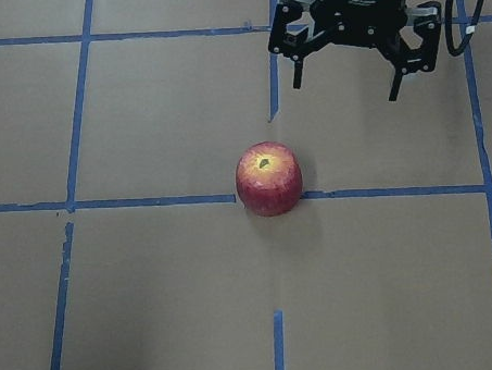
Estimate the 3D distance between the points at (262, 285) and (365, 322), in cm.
11.9
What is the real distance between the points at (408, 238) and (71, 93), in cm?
45.6
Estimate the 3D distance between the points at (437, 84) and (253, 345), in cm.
39.6
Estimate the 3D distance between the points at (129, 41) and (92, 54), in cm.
5.1
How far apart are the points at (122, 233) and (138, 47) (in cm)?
26.4
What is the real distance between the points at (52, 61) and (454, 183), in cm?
53.0
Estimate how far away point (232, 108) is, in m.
0.941
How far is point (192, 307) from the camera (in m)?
0.832
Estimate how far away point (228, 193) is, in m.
0.890
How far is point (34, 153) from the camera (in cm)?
92.7
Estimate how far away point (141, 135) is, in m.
0.933
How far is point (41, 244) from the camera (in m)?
0.874
